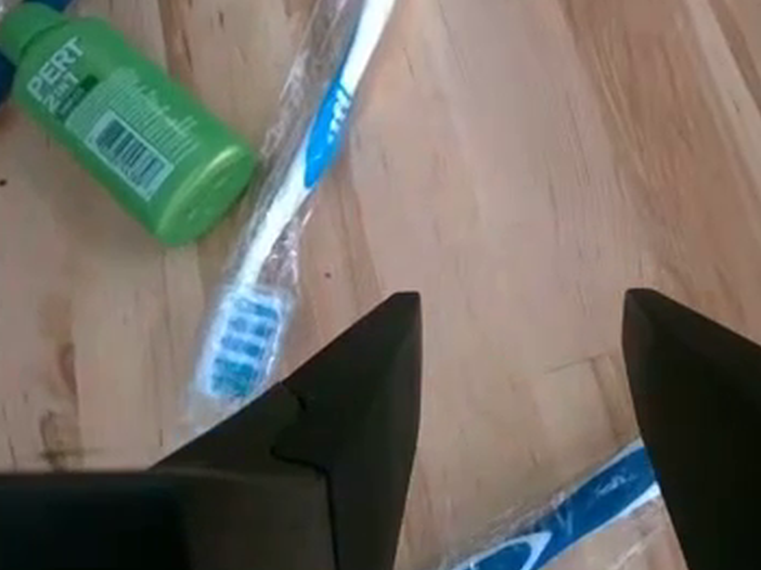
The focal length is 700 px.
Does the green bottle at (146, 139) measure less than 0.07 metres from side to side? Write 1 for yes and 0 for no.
1
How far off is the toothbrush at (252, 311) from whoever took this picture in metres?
0.199 metres
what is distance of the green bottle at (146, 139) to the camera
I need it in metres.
0.205 metres
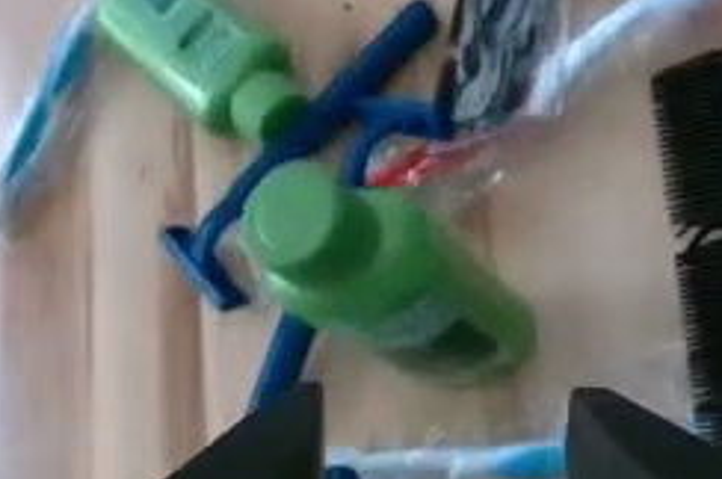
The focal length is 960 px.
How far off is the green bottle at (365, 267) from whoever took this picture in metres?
0.186 metres
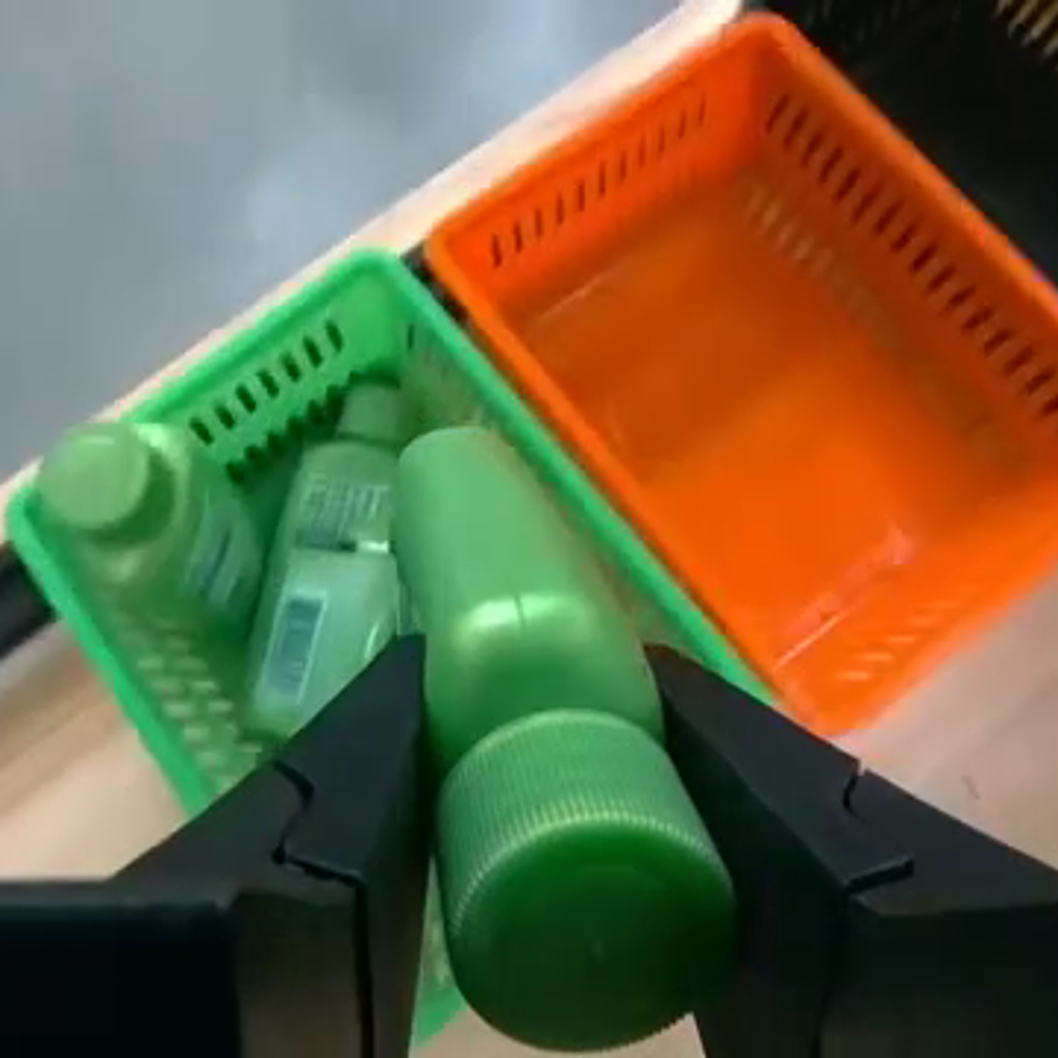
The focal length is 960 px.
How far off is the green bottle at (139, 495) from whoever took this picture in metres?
0.178 metres
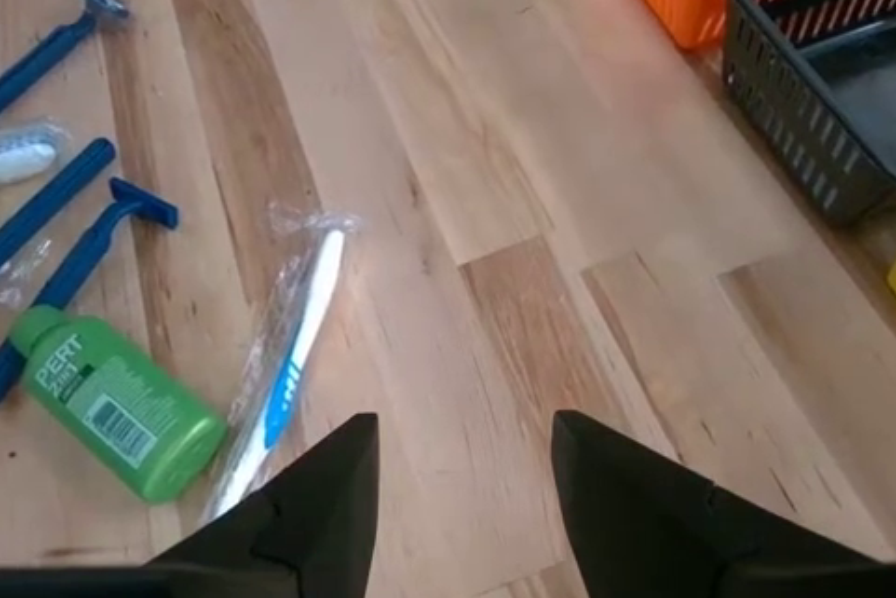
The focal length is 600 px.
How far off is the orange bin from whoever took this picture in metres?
0.263 metres
